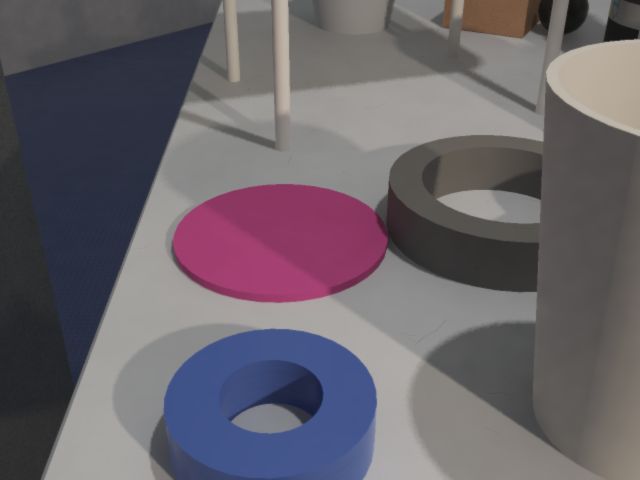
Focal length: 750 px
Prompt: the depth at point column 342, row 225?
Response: 345 millimetres

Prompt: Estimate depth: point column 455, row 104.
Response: 487 millimetres

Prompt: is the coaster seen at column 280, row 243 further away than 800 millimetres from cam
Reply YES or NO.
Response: NO

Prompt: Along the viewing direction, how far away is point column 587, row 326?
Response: 201 millimetres

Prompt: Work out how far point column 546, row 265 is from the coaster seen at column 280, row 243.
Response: 145 millimetres

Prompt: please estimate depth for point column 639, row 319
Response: 187 millimetres

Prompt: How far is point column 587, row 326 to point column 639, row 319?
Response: 16 millimetres

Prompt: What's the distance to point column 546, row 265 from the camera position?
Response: 212 millimetres

